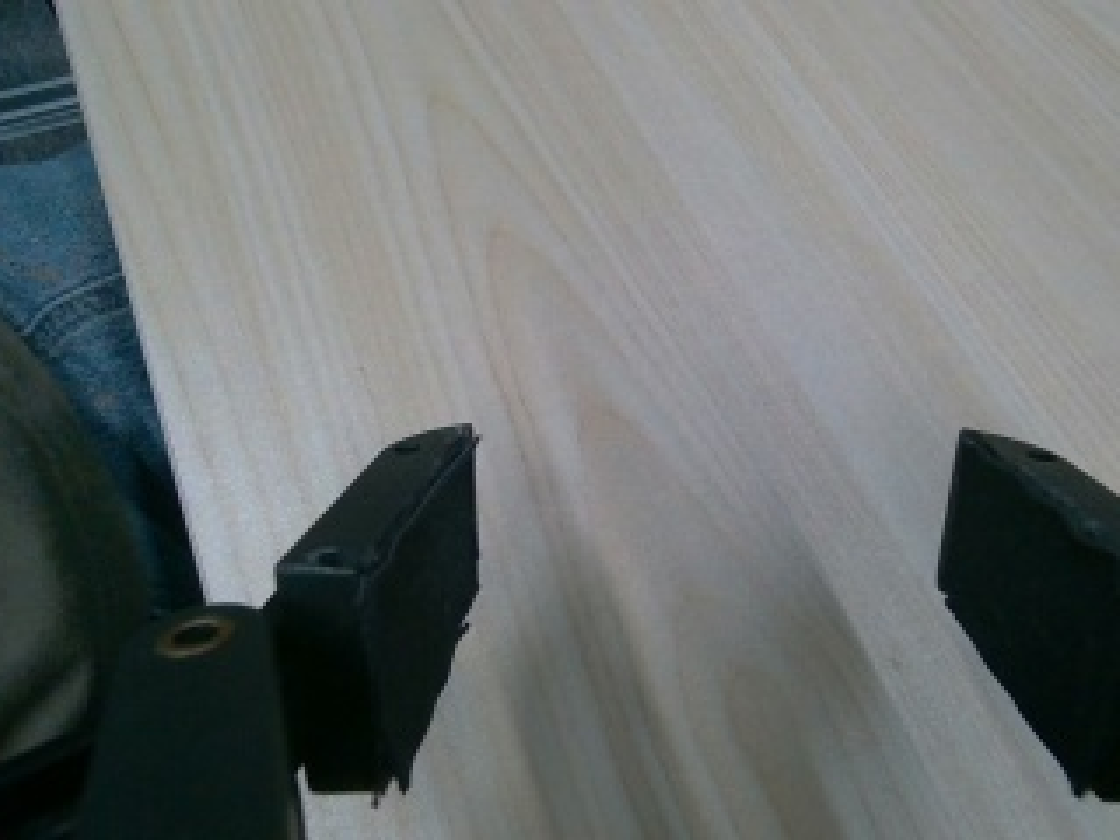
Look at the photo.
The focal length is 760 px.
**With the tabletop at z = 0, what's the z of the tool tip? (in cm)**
2.0

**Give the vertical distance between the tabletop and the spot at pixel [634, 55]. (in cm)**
0.0

